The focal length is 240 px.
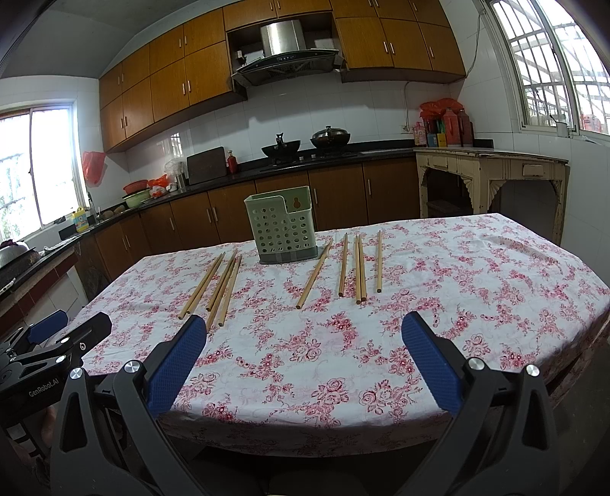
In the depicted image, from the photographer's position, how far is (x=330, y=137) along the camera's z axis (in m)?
1.62

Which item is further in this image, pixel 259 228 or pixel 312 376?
pixel 259 228

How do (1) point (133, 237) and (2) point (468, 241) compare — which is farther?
(1) point (133, 237)

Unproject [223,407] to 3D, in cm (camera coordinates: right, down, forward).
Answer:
(-8.6, 16.8, 19.5)

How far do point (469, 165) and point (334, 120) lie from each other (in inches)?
56.23

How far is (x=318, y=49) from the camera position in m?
1.27

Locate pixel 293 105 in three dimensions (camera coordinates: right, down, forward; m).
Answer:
(-0.102, -1.287, 1.855)

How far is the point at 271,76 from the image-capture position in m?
1.61

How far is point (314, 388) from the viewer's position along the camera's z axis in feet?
0.70

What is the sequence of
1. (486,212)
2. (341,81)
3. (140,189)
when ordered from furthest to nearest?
(140,189) > (341,81) > (486,212)

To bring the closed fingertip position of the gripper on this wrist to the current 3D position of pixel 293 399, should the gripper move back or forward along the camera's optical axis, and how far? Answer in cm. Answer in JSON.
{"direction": "forward", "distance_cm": 7.4}

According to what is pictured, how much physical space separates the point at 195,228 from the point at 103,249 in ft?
2.60

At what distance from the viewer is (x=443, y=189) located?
4.885 ft

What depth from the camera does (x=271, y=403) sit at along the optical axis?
20.1 centimetres

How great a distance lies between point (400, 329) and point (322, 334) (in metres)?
0.10

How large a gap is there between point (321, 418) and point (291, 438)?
0.04m

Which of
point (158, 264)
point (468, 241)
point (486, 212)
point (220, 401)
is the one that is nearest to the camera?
point (220, 401)

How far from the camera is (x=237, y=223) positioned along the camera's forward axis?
171.6 cm

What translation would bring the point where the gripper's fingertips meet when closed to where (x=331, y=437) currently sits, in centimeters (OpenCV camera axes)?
(2.4, 14.5, 4.2)

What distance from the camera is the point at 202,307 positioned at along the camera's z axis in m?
0.38

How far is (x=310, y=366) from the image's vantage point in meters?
0.24

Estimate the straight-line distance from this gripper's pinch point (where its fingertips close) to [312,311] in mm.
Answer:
213

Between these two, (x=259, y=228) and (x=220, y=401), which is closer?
(x=220, y=401)

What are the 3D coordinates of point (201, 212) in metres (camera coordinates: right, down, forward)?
(-0.799, -0.278, 1.690)

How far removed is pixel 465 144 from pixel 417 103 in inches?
24.03

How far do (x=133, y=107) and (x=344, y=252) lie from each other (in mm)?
2444

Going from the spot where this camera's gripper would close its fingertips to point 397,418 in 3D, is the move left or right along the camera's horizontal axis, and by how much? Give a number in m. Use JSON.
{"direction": "right", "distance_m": 0.083}
